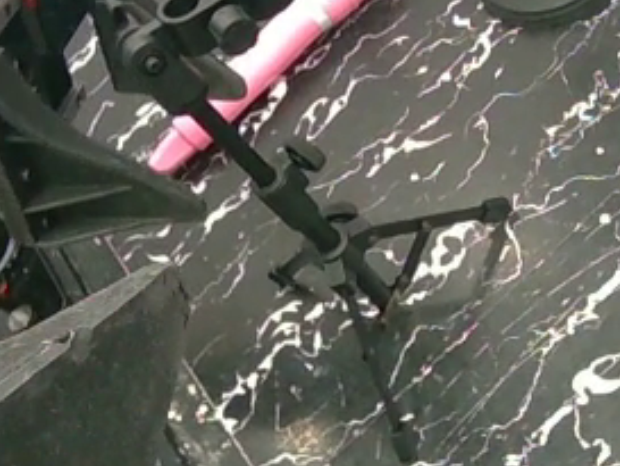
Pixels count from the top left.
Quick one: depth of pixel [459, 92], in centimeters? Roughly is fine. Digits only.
61
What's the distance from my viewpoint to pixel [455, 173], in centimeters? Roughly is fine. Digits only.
59
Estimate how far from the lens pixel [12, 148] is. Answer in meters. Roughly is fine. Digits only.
0.40
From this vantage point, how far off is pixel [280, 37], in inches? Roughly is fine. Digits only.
27
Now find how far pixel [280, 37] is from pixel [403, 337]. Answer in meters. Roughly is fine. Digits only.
0.26
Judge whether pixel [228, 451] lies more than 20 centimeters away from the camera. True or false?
True
